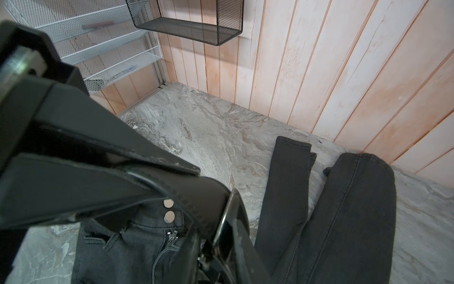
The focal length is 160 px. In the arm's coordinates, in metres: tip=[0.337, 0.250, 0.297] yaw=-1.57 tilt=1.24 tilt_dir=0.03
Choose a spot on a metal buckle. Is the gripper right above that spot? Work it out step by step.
Metal buckle: pixel (227, 216)
Where the gripper would land: (228, 282)
Offset right in the picture ≈ 0.006 m
Offset up in the picture ≈ 0.003 m
Picture right, in the arm's axes = (cos(yaw), sin(yaw)) = (cos(-1.57), sin(-1.57)) = (0.001, -1.000)
Picture up, in the arm's axes = (-sin(yaw), cos(yaw)) = (1.000, 0.001)
Move = offset right × picture right + offset up × picture up = 0.006 × (0.001, -1.000) + 0.003 × (1.000, 0.001) = (0.003, -0.006) m
New position = tip + move = (0.337, 0.250) + (0.003, -0.006) = (0.340, 0.244) m
Distance to move = √(0.003² + (-0.006)²) = 0.007 m
Lined up (within 0.02 m)? 0.007 < 0.02, so yes
